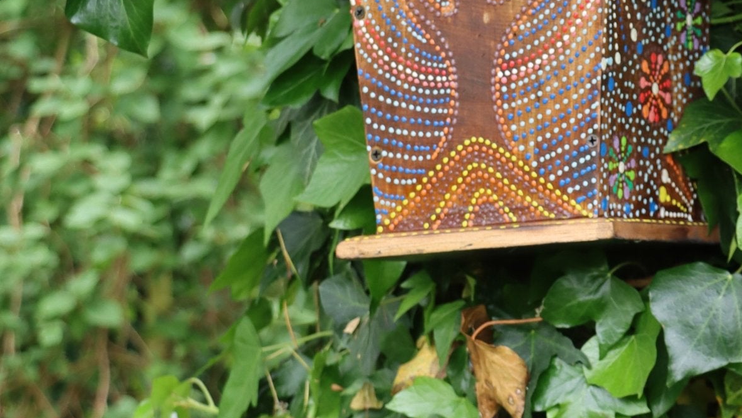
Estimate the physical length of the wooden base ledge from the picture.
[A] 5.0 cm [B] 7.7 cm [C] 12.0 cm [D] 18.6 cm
[D] 18.6 cm
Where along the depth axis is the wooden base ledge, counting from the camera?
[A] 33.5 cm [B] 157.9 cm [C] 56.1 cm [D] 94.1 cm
[D] 94.1 cm
